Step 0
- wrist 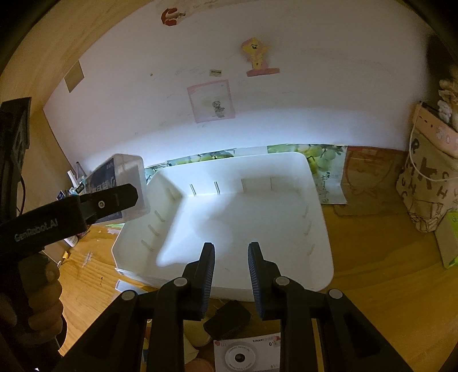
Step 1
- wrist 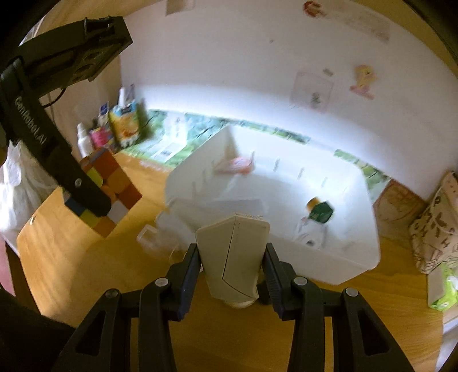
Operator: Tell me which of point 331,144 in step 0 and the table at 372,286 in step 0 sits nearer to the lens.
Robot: table at 372,286 in step 0
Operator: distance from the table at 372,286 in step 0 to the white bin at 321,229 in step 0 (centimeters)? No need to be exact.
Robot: 14
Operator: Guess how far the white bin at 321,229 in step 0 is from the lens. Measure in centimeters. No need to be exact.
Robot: 19
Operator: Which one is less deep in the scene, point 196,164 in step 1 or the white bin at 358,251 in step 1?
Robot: white bin at 358,251 in step 1
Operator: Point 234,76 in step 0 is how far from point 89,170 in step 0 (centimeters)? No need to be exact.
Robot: 51
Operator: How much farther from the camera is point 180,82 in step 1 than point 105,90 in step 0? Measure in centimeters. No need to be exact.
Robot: 10
